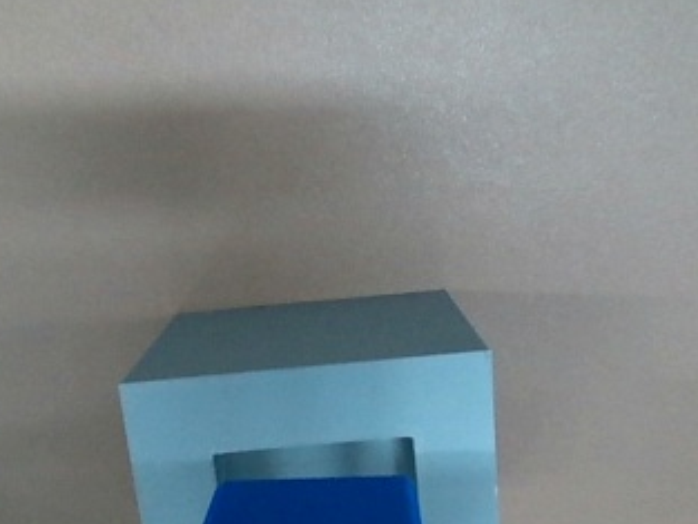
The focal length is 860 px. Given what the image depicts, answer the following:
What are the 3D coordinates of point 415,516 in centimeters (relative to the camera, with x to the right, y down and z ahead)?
(1.4, 5.2, 16.9)

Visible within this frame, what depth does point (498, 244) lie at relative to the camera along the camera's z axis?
0.283 meters

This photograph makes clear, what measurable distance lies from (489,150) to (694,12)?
76 mm

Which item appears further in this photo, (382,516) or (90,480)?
(90,480)

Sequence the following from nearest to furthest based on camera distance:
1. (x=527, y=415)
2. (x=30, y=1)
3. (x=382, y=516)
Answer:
(x=382, y=516)
(x=30, y=1)
(x=527, y=415)

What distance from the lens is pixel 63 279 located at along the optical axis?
281 mm

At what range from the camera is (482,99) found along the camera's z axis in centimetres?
27.7

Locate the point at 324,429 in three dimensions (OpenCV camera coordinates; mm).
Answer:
(-6, 41, 207)

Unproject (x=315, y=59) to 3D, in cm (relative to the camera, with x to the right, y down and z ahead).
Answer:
(-1.0, -6.2, 27.4)

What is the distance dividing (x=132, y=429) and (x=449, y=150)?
0.134 meters

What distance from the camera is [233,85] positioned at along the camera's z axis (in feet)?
0.901

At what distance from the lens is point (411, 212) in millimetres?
281

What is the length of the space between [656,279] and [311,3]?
142 millimetres

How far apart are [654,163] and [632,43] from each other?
3.8 centimetres

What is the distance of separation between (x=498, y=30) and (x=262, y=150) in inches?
3.23

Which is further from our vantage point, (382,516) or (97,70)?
(97,70)

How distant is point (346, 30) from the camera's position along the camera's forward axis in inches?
10.77

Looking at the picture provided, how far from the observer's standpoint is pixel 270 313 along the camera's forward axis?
0.897ft

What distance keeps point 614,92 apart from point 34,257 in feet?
0.630

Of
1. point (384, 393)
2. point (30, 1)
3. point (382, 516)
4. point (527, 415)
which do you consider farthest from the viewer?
point (527, 415)

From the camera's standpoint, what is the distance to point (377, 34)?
0.898 ft

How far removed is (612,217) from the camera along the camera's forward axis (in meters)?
0.283

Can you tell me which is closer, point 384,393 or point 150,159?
point 384,393
